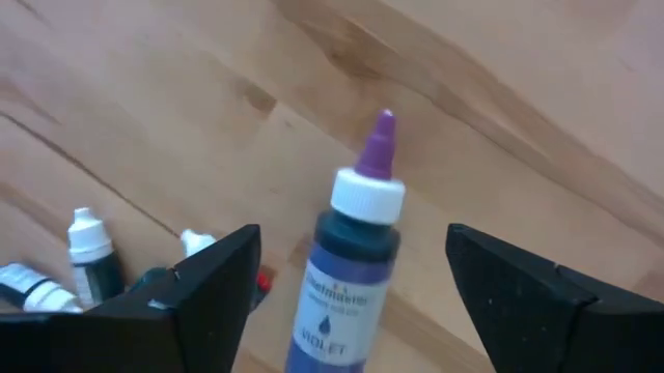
Are the gripper fingertips closer than 1 cm to the purple bottle?
nope

